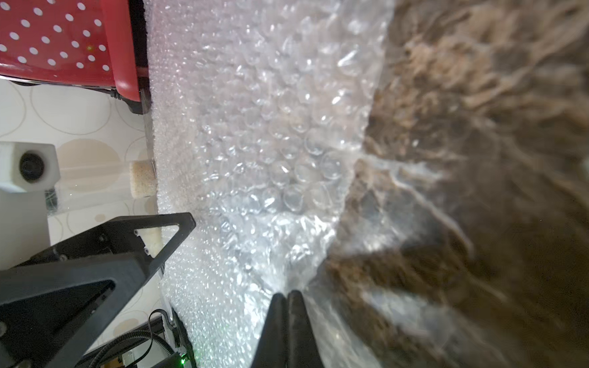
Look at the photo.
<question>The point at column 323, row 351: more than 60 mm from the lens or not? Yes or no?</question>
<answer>yes</answer>
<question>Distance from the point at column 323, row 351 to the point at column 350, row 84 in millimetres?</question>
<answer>roughly 109 mm</answer>
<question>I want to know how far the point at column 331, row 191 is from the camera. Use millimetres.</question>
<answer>roughly 86 mm</answer>
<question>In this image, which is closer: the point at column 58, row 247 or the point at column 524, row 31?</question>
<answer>the point at column 524, row 31</answer>
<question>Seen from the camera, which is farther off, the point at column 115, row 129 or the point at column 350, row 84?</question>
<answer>the point at column 115, row 129</answer>
